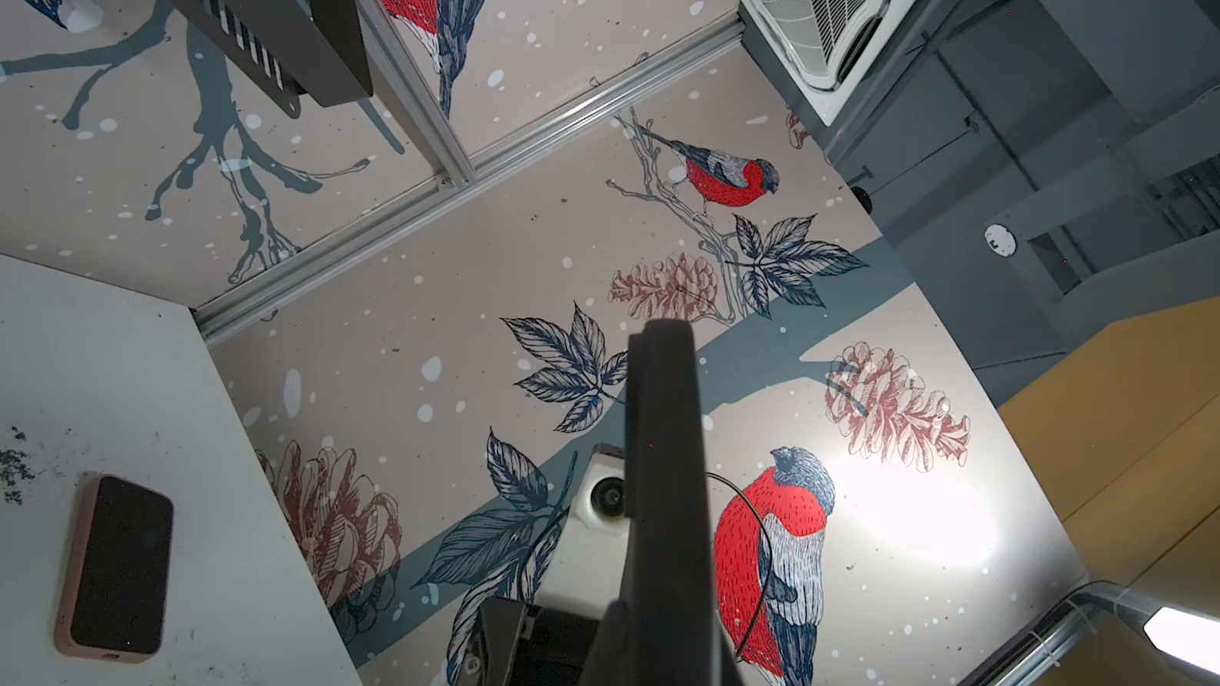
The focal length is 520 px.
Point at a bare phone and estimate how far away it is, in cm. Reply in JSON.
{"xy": [112, 618], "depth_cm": 41.7}
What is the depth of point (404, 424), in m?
0.764
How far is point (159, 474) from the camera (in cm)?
53.7
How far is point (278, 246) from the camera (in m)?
0.744
